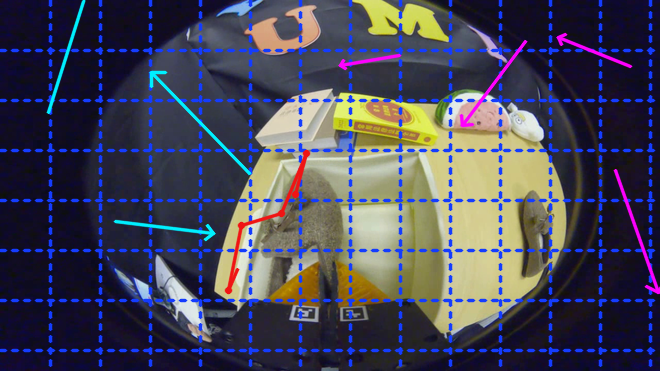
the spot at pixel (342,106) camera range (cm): 38.6
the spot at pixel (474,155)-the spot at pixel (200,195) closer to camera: spot at pixel (474,155)
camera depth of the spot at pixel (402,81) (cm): 51.7
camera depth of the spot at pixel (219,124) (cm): 62.4
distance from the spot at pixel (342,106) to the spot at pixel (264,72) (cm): 52.6
